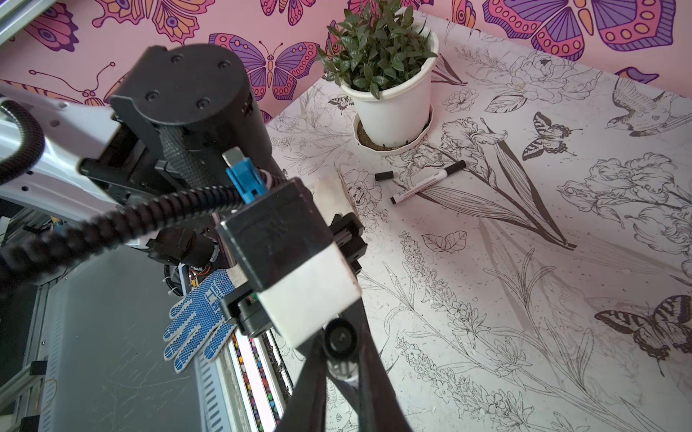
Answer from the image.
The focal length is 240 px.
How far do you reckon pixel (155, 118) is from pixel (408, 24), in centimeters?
40.4 centimeters
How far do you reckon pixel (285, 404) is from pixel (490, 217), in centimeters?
41.2 centimeters
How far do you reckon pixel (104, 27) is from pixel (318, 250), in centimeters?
68.4 centimeters
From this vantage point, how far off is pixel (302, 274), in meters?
0.075 meters
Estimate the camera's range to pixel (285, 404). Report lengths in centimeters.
36.8 centimeters
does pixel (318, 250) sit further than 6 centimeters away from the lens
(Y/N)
Y
